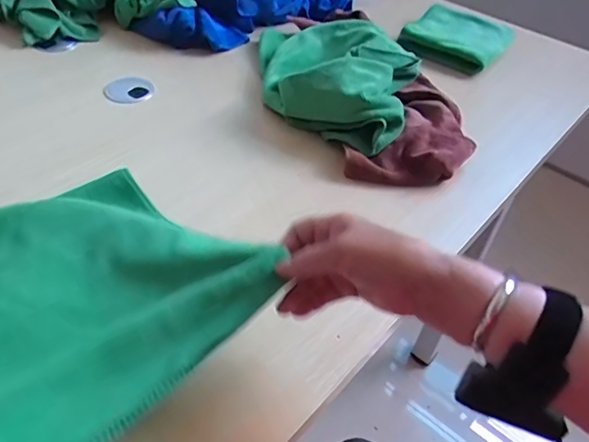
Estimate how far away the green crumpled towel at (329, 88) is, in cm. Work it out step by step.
Opposite edges: (260, 71), (419, 71)
Real span: about 22.8 cm
Span in pixels = 419 - 260 = 159 px
Focal length: about 510 px
Depth = focal length * real span / span in pixels = 510 * 22.8 / 159 = 73.1 cm
